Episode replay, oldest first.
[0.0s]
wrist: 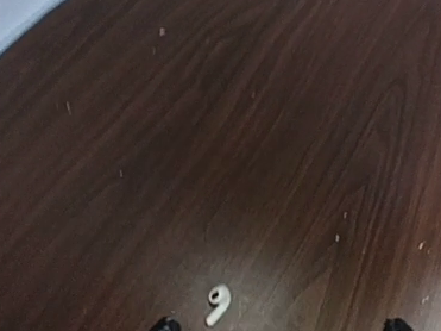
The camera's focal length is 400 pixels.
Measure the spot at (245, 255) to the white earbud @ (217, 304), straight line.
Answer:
around 4.5 cm
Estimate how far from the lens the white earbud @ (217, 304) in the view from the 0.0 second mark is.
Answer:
around 28.7 cm
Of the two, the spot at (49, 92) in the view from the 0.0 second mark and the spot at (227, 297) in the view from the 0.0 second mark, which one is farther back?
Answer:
the spot at (49, 92) in the view from the 0.0 second mark
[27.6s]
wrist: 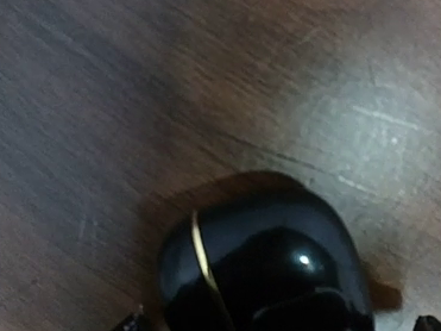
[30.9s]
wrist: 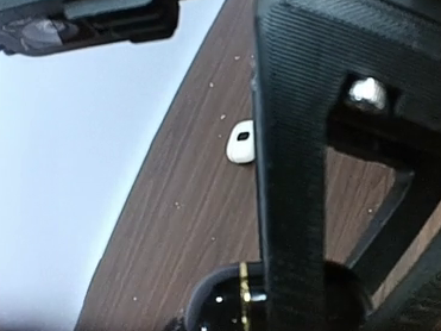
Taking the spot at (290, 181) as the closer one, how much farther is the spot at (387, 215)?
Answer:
around 4.3 cm
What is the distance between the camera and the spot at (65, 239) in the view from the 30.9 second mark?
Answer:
around 61.7 cm
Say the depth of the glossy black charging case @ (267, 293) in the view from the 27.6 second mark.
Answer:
around 7.9 cm
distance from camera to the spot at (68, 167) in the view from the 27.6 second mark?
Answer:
around 9.8 cm
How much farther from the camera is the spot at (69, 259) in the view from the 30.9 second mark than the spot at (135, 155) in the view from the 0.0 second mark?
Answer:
26.7 cm
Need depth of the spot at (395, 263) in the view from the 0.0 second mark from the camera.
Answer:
around 30.1 cm
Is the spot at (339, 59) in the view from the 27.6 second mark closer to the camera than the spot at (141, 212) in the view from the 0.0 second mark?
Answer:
yes
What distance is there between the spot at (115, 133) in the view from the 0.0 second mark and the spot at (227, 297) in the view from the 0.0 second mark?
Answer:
around 18.2 cm
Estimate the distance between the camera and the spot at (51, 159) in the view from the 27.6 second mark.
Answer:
around 9.8 cm
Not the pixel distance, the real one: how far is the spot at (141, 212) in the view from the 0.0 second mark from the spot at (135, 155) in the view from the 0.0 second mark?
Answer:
around 5.6 cm
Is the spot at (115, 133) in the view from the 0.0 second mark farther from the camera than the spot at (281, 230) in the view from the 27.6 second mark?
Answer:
yes
